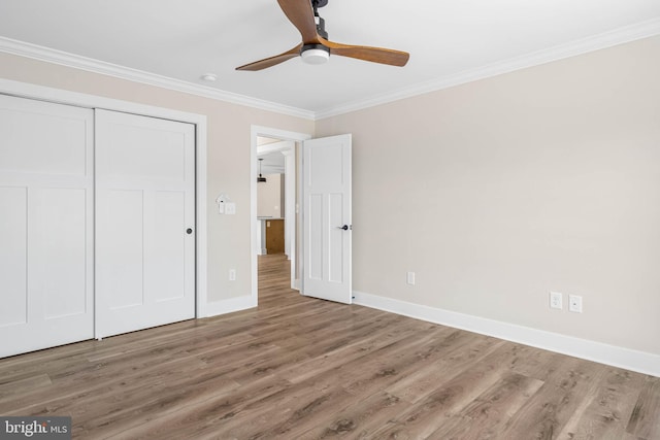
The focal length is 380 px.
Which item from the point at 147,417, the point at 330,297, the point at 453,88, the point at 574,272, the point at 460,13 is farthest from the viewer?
the point at 330,297

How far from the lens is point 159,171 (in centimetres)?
376

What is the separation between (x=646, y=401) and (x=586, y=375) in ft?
1.22

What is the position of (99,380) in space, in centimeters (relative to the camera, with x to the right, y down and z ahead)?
(-156, 109, 256)

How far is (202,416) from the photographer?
2.12 metres

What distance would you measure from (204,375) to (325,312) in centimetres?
180

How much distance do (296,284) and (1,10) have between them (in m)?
4.15

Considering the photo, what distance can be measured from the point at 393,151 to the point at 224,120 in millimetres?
1919

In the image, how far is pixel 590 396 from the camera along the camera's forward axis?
2.35m

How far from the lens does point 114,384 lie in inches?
98.6

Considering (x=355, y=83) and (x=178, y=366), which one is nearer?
(x=178, y=366)

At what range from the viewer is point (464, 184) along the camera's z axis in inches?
143

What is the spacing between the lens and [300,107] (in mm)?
4832

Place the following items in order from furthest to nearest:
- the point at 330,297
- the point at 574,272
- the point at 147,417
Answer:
the point at 330,297 > the point at 574,272 > the point at 147,417

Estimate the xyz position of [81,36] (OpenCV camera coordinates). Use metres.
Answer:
(-1.85, -1.37, 2.82)

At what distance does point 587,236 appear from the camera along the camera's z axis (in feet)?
9.64

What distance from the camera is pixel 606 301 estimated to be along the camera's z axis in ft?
9.36

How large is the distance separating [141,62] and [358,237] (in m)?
2.87

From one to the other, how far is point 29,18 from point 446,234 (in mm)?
3728

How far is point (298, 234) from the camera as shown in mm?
5387

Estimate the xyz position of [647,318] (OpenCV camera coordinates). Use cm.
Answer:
(225, 70, 269)

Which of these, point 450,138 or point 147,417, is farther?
point 450,138

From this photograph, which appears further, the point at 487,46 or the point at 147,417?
the point at 487,46
